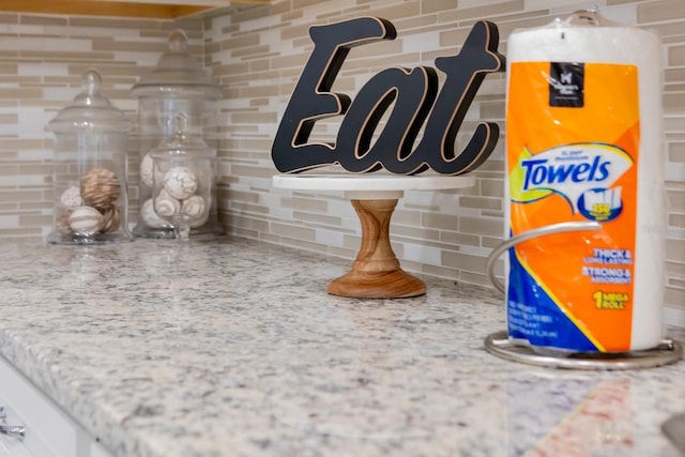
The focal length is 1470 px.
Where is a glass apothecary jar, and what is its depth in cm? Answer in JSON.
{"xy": [160, 124], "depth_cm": 240.1}
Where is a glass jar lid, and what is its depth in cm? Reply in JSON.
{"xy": [177, 72], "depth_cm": 234.7}
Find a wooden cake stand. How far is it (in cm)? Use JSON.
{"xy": [376, 227], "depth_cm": 166.9}
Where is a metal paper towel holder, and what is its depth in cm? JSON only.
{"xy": [563, 356], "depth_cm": 133.1}
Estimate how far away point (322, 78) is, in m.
1.711
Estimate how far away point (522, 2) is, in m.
1.690
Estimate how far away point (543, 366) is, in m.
1.320
